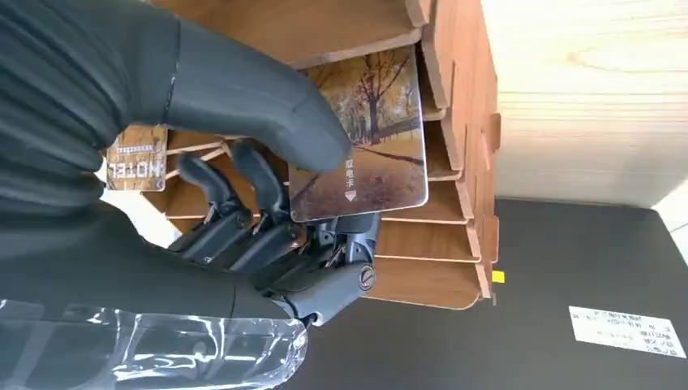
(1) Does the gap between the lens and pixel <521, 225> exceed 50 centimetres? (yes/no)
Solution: No.
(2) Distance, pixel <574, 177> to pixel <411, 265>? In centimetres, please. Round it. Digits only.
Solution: 19
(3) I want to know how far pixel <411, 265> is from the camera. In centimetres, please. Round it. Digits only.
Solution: 23
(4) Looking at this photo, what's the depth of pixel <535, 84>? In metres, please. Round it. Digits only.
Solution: 0.22
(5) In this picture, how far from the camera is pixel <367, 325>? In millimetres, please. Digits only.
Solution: 297
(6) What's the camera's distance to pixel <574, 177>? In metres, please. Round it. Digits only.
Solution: 0.31
